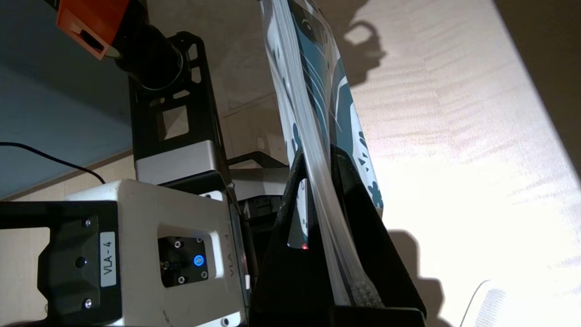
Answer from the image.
How long would a straight line from the surface at x=383, y=1 to the surface at x=35, y=52 be?
Options: 33.4 inches | 19.8 inches
33.4 inches

Which is more close to camera, the surface at x=8, y=76 or the surface at x=12, y=15?
Options: the surface at x=8, y=76 | the surface at x=12, y=15
the surface at x=12, y=15

Give me the range from the camera to the surface at x=31, y=42.
Options: 127.1 inches | 29.7 inches | 262.6 inches | 61.5 inches
29.7 inches

depth check: the surface at x=35, y=52 beyond the surface at x=21, y=268?
Options: No | Yes
No

Quick one: depth of the surface at x=383, y=1?
Options: 3.1 inches | 27.7 inches | 13.4 inches | 6.4 inches
13.4 inches

Estimate the true distance between the surface at x=12, y=15 and the surface at x=21, y=268.
Options: 23.4 inches | 6.3 inches | 44.9 inches | 12.2 inches
44.9 inches

Give me the depth of the surface at x=516, y=64.
Options: 11.3 inches | 24.4 inches | 16.6 inches
11.3 inches

